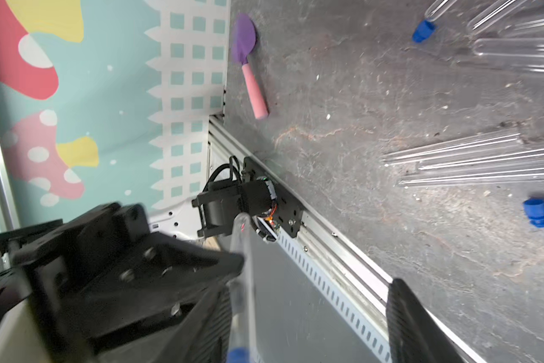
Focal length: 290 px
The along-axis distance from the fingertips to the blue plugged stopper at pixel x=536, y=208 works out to 134 millimeters.
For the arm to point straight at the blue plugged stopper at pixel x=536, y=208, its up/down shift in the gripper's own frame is 66 millimeters down.
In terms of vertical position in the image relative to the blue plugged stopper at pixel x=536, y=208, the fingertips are further down.
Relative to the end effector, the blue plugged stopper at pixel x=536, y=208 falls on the right.
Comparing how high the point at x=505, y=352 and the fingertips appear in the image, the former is lower.
